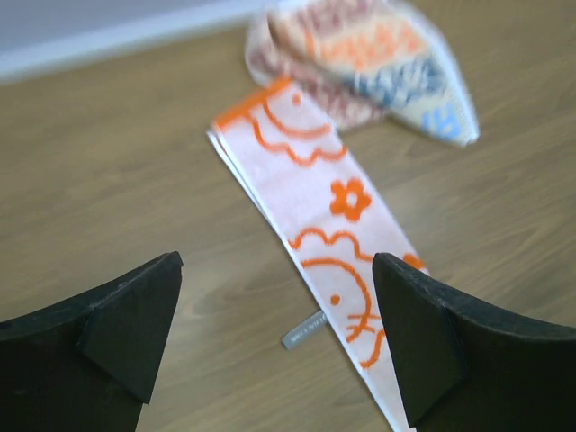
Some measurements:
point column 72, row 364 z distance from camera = 0.08 m
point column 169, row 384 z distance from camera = 0.34 m
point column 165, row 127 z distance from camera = 0.39 m
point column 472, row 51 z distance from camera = 0.47 m
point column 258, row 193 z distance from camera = 0.39 m
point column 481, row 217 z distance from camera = 0.42 m
